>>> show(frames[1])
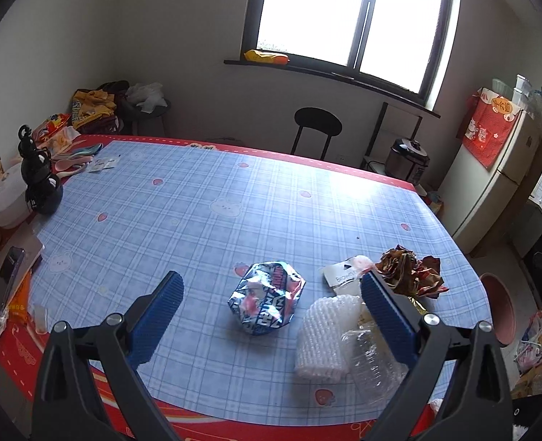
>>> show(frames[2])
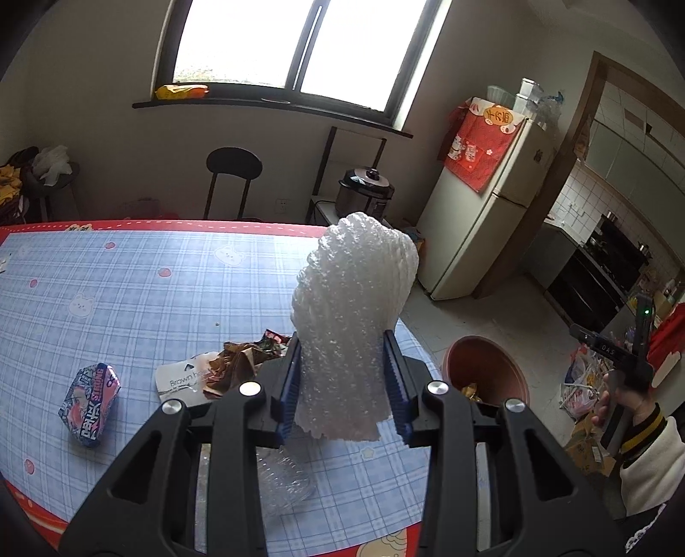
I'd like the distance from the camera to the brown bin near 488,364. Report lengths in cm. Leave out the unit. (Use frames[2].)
56.9

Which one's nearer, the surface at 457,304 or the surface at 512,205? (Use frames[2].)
surface at 512,205

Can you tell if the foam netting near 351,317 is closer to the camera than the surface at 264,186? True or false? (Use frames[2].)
true

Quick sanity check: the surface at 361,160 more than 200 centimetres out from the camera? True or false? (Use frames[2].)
false

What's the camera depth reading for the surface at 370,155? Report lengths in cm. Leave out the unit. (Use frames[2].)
148.2

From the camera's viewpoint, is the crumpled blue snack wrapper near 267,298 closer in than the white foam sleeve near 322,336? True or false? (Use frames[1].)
false

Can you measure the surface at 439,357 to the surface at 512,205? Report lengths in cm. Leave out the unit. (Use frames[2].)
103.5

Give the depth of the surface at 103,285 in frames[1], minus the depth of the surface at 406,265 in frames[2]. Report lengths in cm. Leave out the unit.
15.3

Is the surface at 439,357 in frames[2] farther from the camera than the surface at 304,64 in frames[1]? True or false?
true

